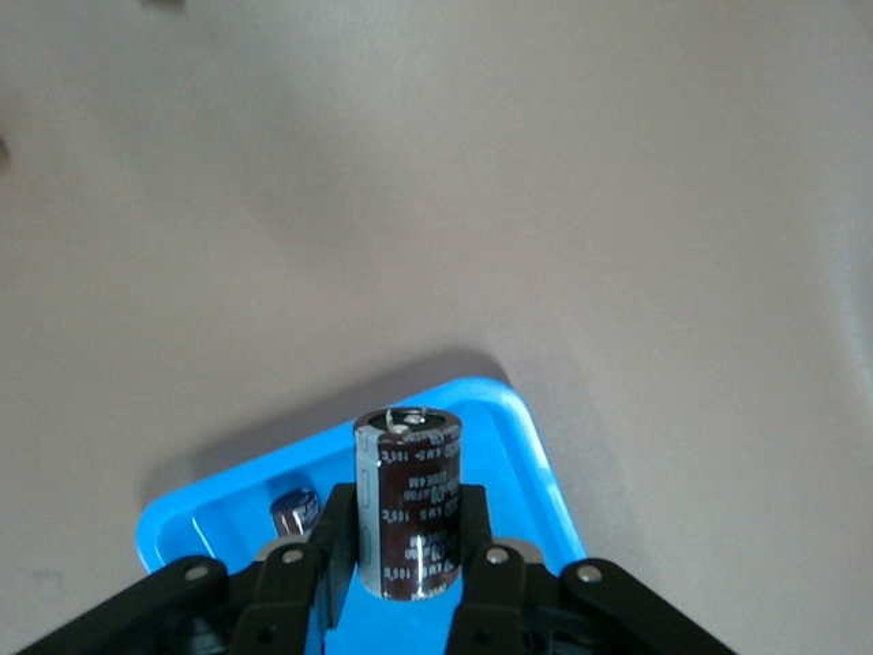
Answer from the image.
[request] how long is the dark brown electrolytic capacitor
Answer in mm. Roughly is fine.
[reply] 51 mm
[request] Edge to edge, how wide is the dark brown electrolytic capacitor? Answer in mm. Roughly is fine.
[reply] 27 mm
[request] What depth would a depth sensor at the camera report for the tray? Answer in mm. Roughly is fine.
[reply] 318 mm
